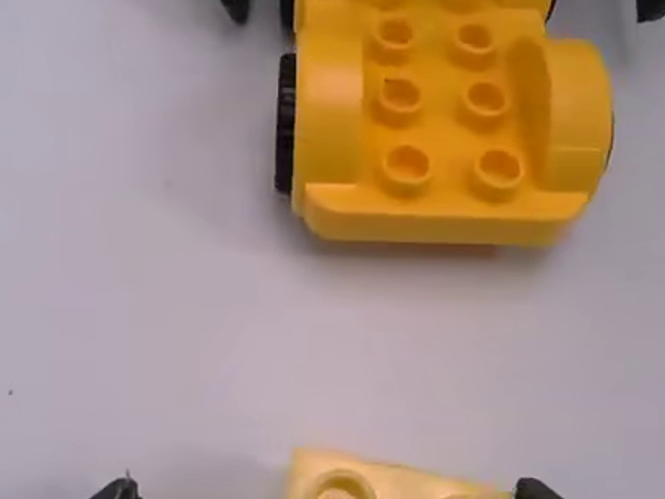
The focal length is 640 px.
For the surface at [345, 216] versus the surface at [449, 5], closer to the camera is the surface at [345, 216].
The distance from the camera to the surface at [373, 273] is 128 mm.
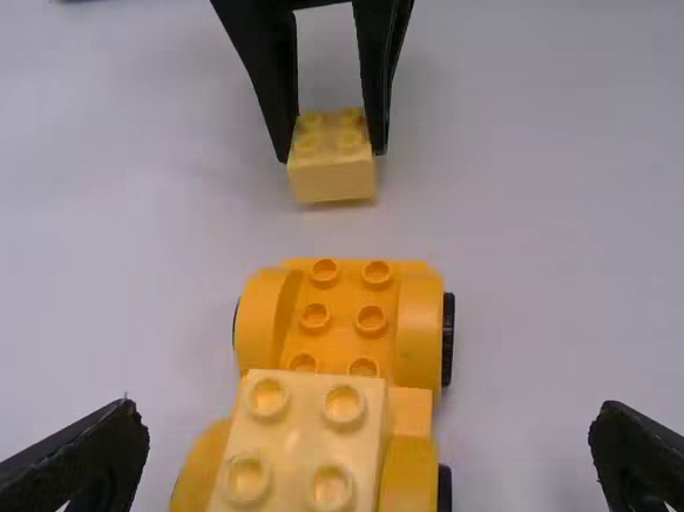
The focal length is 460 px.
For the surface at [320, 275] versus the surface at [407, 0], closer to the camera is the surface at [320, 275].
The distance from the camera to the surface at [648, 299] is 145 mm.
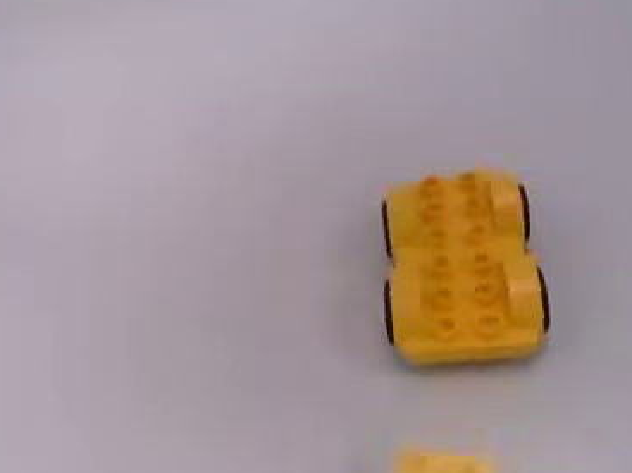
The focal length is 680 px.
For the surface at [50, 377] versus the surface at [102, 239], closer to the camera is the surface at [50, 377].
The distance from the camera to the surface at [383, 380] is 271 mm.
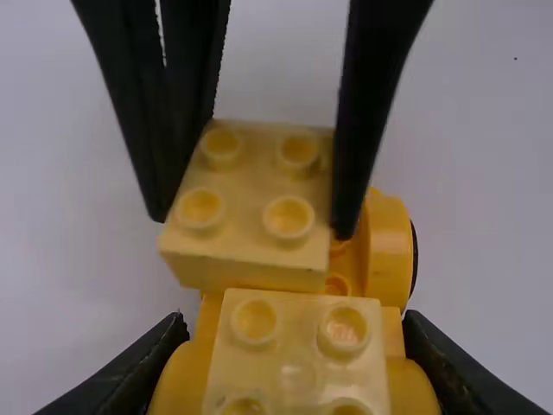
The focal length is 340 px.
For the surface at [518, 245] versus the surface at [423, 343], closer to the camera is the surface at [423, 343].
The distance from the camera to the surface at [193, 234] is 65 mm.
